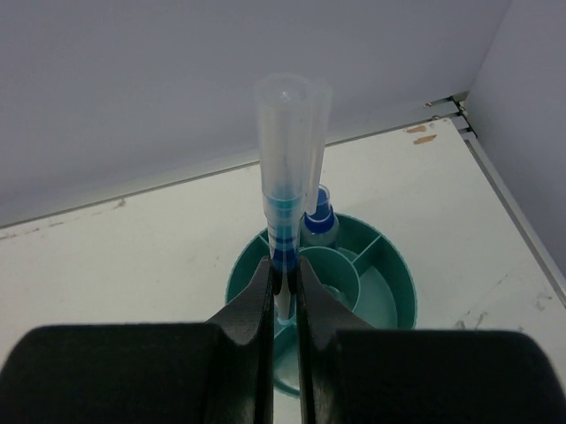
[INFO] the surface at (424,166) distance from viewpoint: 42.9cm.
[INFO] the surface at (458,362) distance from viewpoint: 3.2cm.
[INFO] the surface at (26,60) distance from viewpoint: 31.2cm.
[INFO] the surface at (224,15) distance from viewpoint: 32.1cm.
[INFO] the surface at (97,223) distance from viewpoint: 43.5cm.
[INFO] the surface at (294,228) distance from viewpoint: 11.0cm.
